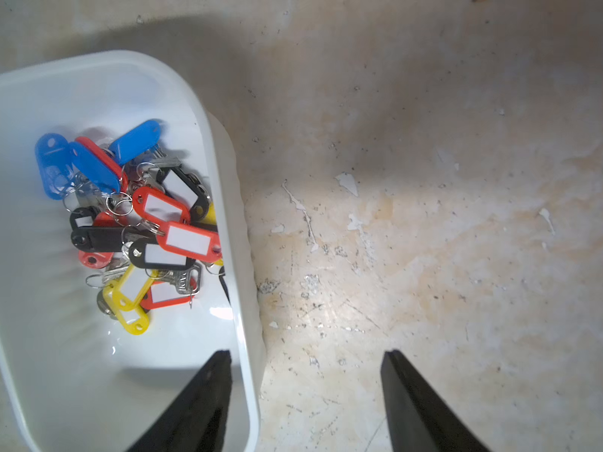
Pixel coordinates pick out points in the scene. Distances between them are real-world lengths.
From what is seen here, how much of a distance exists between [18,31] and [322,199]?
0.27 m

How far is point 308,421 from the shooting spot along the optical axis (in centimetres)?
22.6

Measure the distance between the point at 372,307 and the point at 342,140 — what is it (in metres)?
0.12

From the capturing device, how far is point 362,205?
19.3cm

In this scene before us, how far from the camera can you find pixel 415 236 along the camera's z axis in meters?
0.19

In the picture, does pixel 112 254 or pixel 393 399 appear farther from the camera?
pixel 112 254

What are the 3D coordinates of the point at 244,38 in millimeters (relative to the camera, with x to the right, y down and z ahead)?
(-41, -127, 180)

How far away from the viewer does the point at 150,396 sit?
221 millimetres

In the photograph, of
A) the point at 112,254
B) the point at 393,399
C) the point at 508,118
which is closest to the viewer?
the point at 393,399

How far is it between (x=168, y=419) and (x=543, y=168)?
0.25 metres

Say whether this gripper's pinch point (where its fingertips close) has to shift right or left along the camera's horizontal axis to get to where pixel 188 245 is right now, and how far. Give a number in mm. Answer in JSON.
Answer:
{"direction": "left", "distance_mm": 86}

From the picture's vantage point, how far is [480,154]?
0.596 ft

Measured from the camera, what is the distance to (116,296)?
209mm

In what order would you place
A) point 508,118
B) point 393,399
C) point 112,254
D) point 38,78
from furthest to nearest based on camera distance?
point 112,254
point 508,118
point 38,78
point 393,399

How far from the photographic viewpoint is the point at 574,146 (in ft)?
0.58

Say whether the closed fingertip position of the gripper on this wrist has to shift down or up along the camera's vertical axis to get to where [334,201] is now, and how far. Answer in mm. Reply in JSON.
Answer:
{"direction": "up", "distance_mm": 67}

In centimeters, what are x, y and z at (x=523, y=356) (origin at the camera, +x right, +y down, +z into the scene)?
(17.2, 9.5, 20.2)

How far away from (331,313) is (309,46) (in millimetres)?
189

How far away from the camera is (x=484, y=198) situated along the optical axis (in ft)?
0.61

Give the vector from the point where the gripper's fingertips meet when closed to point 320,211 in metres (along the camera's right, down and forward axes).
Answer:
(0.016, -0.059, 0.100)

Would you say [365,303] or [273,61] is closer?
[273,61]

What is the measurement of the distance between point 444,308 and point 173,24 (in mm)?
287

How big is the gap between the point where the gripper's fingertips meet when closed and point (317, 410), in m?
0.16

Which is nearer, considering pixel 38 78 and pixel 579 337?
pixel 38 78

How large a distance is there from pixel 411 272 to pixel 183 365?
206mm

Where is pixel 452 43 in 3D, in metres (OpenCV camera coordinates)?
(0.102, -0.116, 0.172)

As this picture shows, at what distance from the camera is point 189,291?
0.21 m
